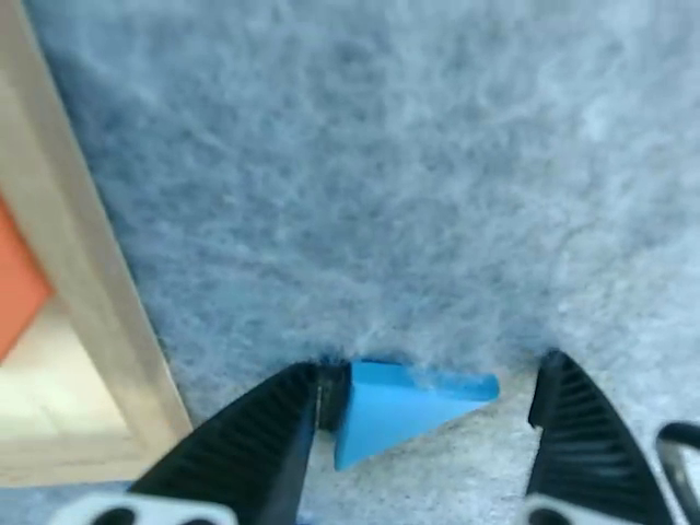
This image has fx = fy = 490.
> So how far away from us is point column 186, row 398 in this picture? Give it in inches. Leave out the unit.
4.5
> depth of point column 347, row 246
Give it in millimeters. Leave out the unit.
89
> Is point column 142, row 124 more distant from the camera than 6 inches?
no
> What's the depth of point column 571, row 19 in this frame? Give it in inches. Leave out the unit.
2.6
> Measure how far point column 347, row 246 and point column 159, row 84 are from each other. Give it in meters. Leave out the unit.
0.039
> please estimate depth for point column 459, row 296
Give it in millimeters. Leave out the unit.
99
